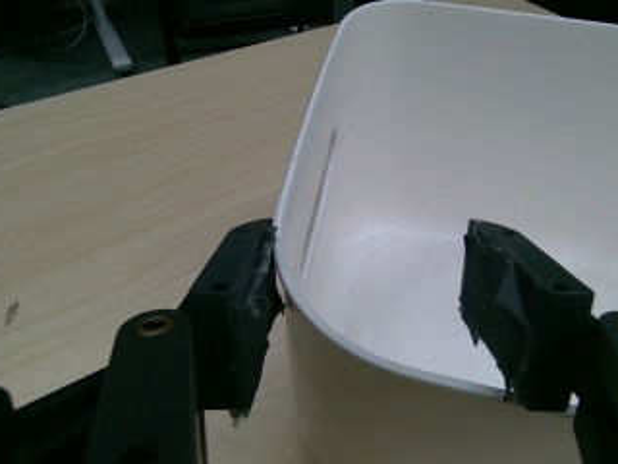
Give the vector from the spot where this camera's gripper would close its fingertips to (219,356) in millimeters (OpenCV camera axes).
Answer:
(-33, 14, -38)

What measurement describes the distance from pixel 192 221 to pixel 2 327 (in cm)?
12.2

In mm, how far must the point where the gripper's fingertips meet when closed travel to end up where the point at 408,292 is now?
148

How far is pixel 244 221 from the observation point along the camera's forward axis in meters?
0.302

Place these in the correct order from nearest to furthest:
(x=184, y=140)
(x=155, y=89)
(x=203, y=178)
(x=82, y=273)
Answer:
(x=82, y=273) → (x=203, y=178) → (x=184, y=140) → (x=155, y=89)

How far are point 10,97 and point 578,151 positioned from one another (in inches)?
74.37

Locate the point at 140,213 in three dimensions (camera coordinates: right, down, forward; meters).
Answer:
(-0.119, -0.013, 0.305)

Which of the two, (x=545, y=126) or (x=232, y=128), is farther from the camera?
(x=232, y=128)

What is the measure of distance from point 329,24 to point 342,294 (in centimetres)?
107.8

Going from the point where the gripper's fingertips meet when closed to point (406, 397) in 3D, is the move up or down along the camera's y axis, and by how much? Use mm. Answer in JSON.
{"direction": "down", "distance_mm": 26}

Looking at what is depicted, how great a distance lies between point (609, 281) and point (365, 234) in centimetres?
16.0

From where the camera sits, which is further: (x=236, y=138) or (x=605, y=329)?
(x=236, y=138)

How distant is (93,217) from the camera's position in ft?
0.992

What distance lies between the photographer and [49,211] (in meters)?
0.305

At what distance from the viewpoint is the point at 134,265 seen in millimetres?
275

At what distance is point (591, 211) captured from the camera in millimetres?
259

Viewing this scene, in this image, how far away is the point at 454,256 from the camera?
26.8cm

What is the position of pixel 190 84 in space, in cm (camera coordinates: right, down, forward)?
(-11.7, -14.7, 42.5)

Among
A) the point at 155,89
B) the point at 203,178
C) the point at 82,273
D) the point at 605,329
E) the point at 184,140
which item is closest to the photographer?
the point at 605,329

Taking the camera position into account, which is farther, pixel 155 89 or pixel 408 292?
pixel 155 89

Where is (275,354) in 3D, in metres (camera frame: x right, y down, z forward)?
(-0.018, 0.068, 0.235)

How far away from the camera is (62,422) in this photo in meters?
0.066

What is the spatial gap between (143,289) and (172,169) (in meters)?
0.113

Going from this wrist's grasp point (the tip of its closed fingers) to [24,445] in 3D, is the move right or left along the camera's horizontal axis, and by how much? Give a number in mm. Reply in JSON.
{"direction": "left", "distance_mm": 58}

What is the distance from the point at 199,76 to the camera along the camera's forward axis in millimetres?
435

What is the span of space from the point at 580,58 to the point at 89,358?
31.2 cm

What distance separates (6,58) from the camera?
1.774m
